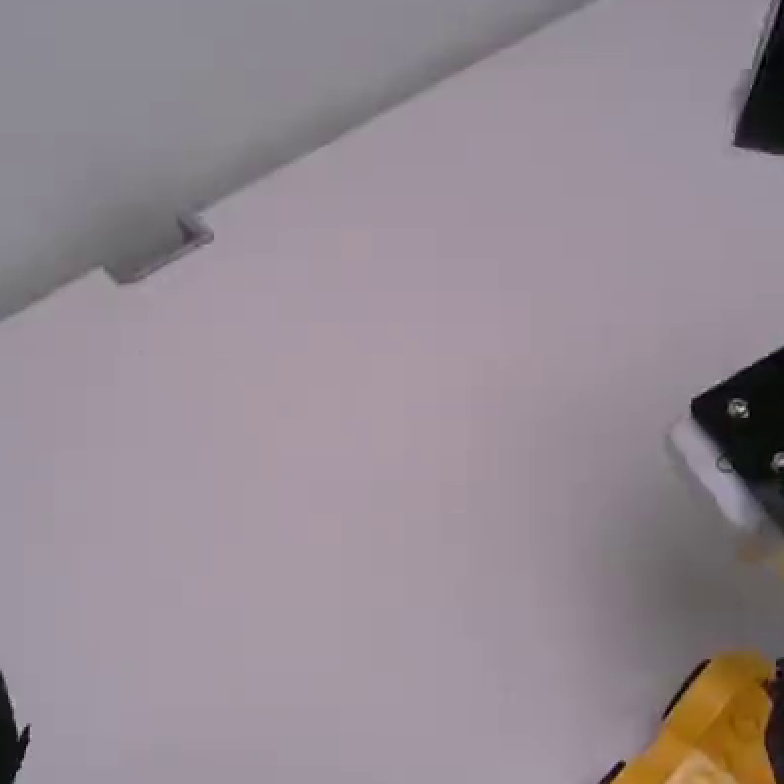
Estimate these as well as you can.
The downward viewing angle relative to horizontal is 48°.
